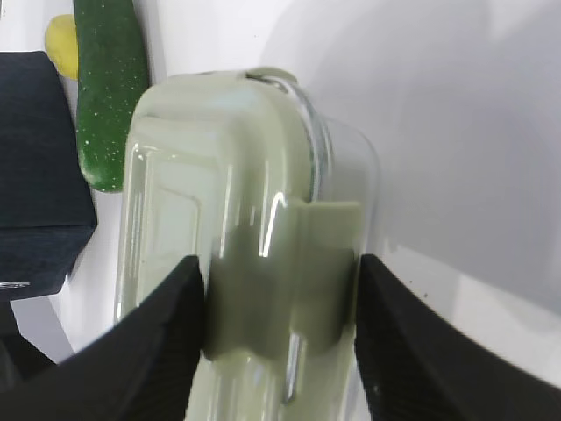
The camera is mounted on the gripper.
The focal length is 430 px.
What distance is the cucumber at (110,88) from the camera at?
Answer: Approximately 10.4 in.
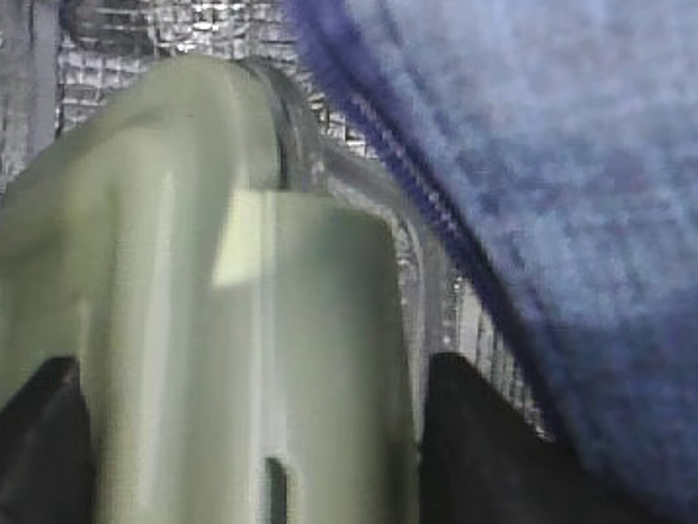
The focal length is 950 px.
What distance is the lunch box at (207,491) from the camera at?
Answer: Approximately 3.8 in.
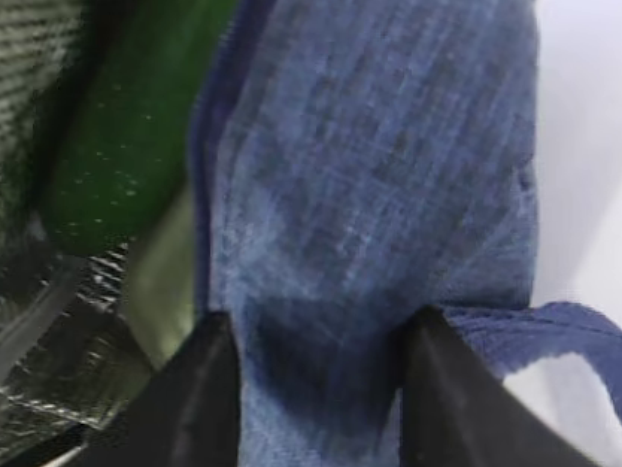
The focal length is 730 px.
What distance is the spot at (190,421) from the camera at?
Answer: Approximately 3.4 in.
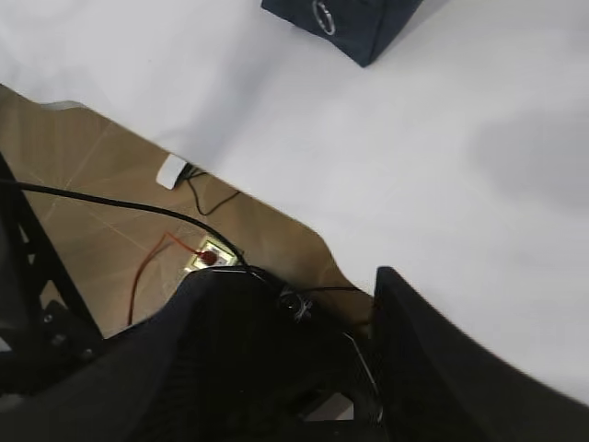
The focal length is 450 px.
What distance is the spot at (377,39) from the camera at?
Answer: Approximately 15.0 in.
